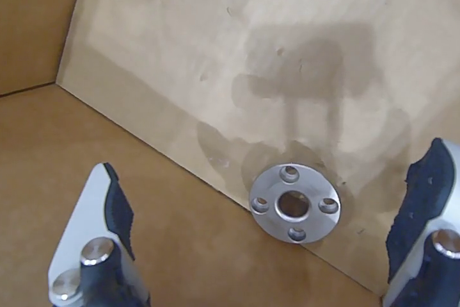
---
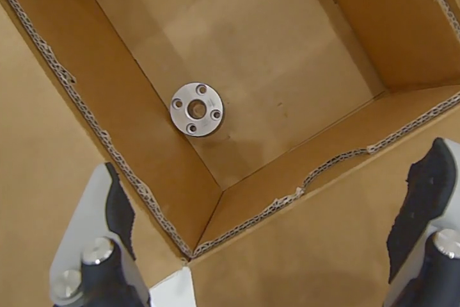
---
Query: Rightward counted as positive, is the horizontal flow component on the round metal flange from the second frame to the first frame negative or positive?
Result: positive
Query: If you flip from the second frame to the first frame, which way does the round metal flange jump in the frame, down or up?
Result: down
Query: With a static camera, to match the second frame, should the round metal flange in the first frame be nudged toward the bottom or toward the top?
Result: toward the top
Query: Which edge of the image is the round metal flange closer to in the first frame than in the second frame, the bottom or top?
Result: bottom
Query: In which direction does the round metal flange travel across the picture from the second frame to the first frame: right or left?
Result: right
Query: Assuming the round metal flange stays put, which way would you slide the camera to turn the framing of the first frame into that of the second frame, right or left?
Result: right
